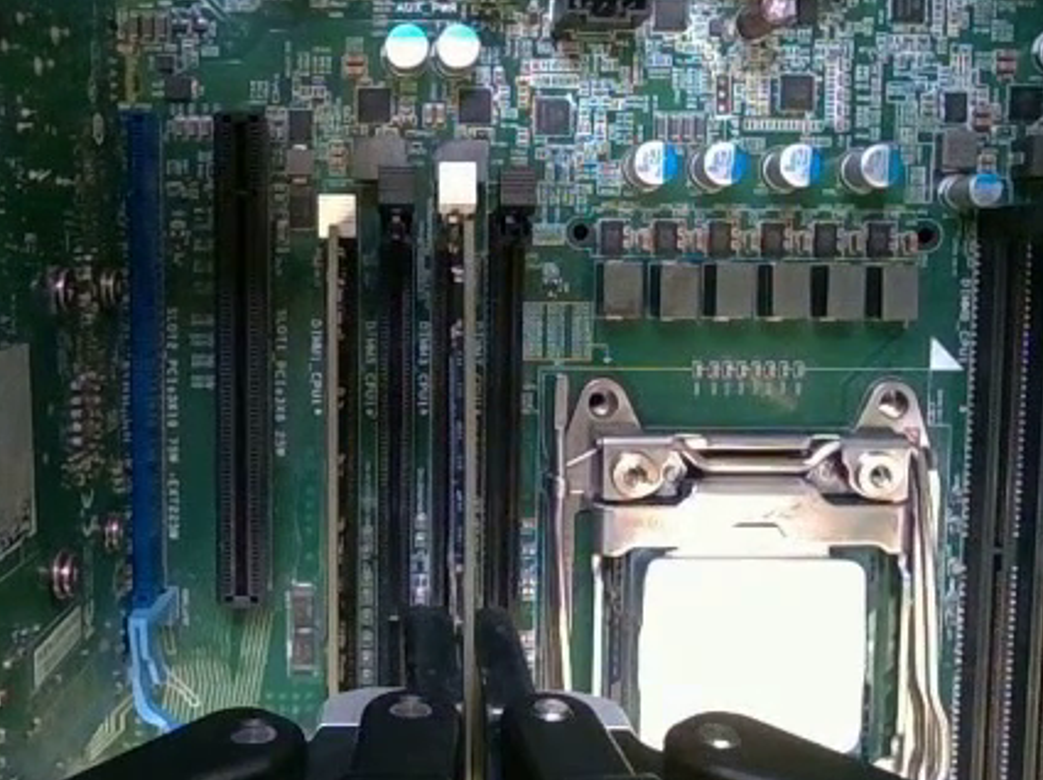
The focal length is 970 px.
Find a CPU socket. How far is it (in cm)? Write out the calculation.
Location: (752, 575)
Endpoints: (554, 580), (939, 583)
Size in pixels = √((939 − 554)² + (583 − 580)²) = 385 px
Physical size ≈ 7.4 cm
Distance = focal length × physical size ÷ size in pixels = 970 × 7.4 ÷ 385 = 18.6 cm
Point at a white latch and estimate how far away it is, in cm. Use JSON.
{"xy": [460, 185], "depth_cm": 16.4}
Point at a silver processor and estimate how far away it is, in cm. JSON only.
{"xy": [747, 636], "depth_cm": 18.0}
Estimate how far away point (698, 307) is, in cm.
17.7
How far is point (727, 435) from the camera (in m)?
0.182
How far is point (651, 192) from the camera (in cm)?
18.2
